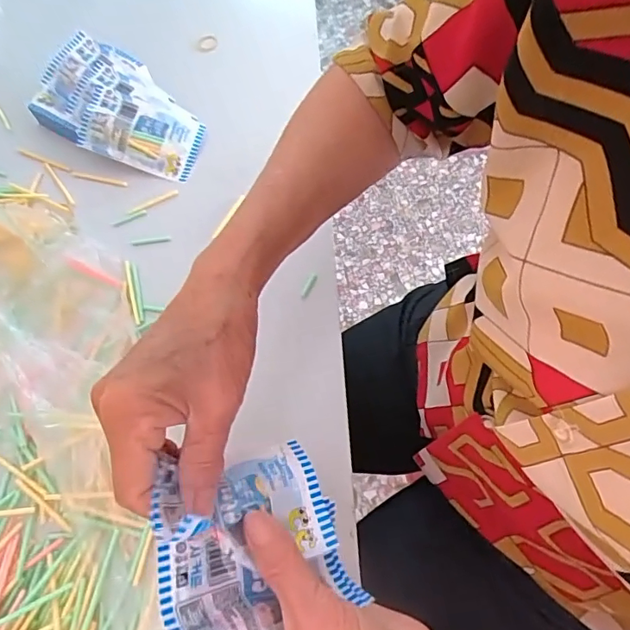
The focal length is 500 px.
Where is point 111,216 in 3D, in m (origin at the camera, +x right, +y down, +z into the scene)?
(-0.189, -0.092, 0.463)

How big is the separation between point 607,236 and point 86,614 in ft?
1.255

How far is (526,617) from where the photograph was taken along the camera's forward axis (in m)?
0.440

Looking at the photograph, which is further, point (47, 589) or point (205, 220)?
point (205, 220)

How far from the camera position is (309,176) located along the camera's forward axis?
29.7 centimetres

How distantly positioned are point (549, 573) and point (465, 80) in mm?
364

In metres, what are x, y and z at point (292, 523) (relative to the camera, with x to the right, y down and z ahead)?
(-0.012, 0.110, 0.263)

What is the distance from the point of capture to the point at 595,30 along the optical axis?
0.191 m

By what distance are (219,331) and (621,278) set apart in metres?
0.176

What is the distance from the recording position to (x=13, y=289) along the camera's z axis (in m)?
0.418

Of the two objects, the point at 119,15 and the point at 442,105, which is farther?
the point at 119,15

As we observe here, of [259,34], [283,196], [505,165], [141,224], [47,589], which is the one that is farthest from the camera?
[259,34]

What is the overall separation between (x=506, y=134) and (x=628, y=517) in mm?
183

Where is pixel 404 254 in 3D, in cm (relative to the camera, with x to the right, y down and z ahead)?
(22.2, -15.1, 124.2)

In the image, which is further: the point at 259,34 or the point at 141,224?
the point at 259,34

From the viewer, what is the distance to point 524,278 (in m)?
0.242

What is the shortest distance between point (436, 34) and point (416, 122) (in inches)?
2.20

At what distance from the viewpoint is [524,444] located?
0.888 ft

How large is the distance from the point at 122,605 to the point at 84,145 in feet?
1.281

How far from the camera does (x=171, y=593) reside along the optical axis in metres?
0.225

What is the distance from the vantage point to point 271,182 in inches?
11.32

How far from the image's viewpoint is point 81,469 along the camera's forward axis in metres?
0.366

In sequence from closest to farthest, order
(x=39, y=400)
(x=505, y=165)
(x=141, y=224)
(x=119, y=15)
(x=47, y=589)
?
(x=505, y=165) < (x=47, y=589) < (x=39, y=400) < (x=141, y=224) < (x=119, y=15)
